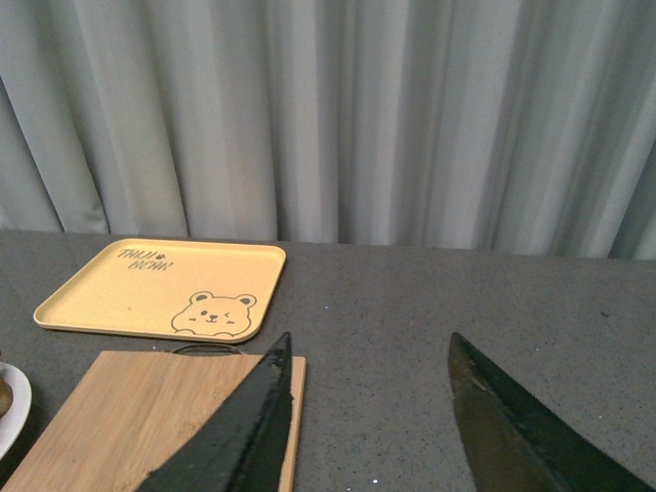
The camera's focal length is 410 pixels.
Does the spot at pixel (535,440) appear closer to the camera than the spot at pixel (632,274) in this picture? Yes
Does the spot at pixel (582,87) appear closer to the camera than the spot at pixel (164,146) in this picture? Yes
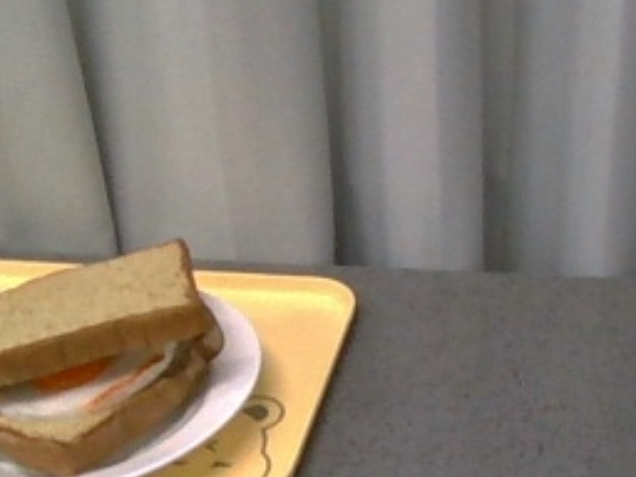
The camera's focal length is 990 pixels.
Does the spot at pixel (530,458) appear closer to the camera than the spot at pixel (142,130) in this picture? Yes
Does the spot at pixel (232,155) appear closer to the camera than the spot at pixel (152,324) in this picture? No
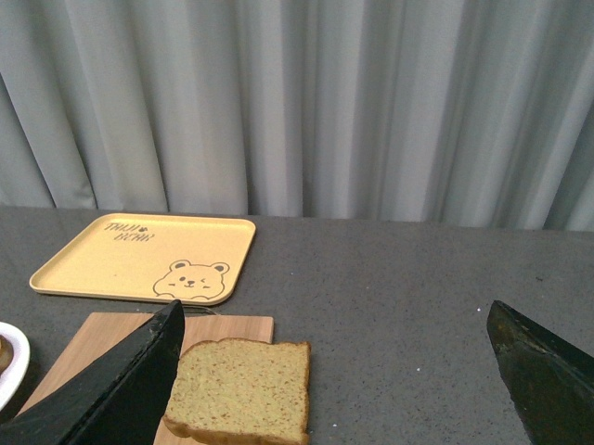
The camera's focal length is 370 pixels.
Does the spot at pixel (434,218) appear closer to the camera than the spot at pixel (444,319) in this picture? No
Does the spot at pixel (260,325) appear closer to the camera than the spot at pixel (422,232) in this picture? Yes
